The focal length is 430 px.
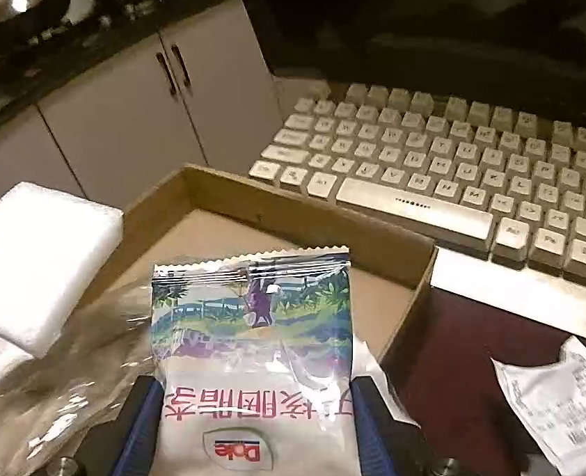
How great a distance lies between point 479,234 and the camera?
0.766ft

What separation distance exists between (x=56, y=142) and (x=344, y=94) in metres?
0.765

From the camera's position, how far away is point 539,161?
25.0 centimetres

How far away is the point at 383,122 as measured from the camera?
31.0cm

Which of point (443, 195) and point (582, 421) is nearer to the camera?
point (582, 421)

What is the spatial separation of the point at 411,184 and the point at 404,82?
0.104 meters

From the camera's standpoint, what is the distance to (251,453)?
106 mm

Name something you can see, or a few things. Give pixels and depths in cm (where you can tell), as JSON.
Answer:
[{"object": "Dole snack packet", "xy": [260, 367], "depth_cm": 11.9}, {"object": "cardboard tray", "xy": [413, 284]}, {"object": "white keyboard", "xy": [469, 179], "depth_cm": 25.8}, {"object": "foam block", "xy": [37, 266], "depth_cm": 15.4}, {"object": "clear plastic bag", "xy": [37, 395]}]

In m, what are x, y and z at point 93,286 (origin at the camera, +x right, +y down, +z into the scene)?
(-0.137, 0.032, 0.273)

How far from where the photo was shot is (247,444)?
0.107 meters

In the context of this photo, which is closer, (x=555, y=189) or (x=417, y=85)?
(x=555, y=189)

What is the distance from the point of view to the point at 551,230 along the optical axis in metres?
0.222

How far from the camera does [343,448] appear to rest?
0.351ft

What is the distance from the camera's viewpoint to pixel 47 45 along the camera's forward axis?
100.2 cm

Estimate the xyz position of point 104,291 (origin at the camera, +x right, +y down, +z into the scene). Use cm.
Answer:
(-13.2, 3.6, 28.0)

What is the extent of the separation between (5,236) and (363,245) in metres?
0.189

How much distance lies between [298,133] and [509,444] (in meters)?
0.258

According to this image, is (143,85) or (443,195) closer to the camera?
(443,195)
